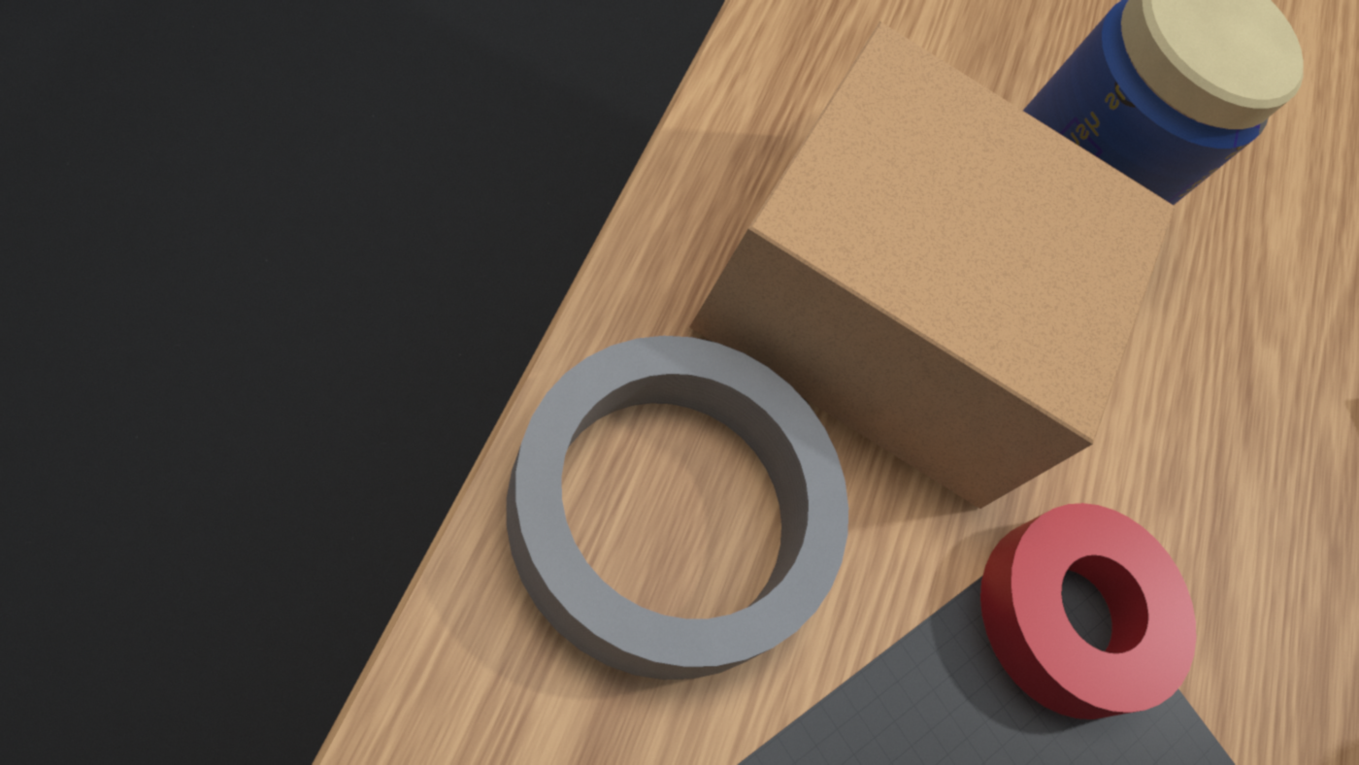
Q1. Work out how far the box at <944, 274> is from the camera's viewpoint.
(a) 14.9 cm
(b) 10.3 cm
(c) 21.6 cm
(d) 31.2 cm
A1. d

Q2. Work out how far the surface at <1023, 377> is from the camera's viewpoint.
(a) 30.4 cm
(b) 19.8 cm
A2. a

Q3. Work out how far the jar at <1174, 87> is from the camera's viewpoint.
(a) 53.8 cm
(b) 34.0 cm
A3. b

